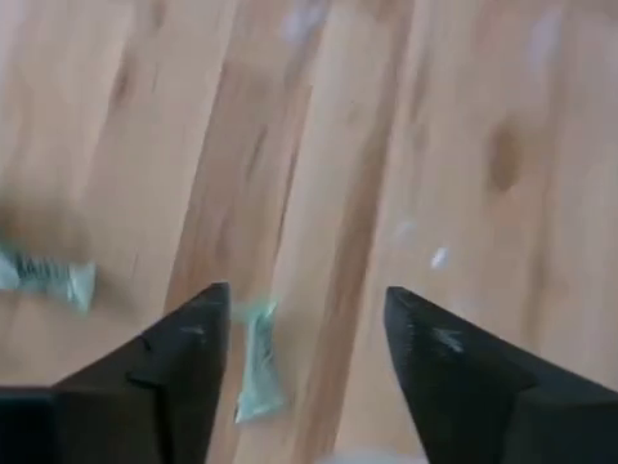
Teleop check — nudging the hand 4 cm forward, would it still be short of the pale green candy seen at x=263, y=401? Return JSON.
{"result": true}
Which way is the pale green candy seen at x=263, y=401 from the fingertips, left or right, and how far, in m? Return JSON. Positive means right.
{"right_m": -0.016}
